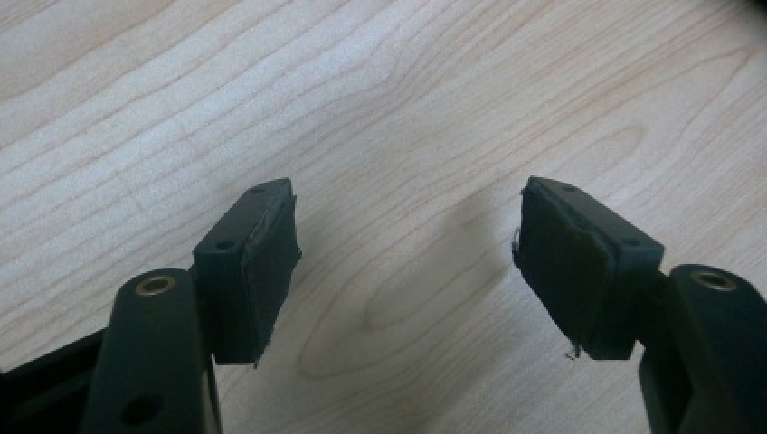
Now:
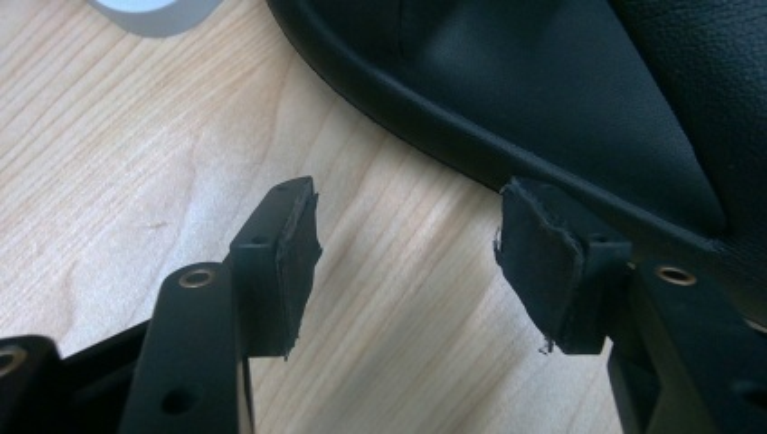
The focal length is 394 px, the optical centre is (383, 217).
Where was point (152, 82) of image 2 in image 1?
out of view
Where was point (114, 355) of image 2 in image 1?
on the gripper
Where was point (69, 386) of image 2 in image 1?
on the gripper
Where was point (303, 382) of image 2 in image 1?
[466, 32]
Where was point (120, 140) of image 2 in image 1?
out of view
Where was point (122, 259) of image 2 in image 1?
out of view
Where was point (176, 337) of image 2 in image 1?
on the gripper
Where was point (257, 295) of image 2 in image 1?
on the gripper
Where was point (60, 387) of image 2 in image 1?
on the gripper
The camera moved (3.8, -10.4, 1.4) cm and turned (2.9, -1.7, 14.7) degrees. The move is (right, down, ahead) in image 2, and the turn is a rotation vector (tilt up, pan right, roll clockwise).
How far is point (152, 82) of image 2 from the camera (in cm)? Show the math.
Same point in image 1: out of view, so can't triangulate
Depth ≈ 13.0 cm
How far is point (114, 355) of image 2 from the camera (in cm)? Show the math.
Same point in image 1: it moves with the camera, so can't triangulate
Depth ≈ 6.6 cm
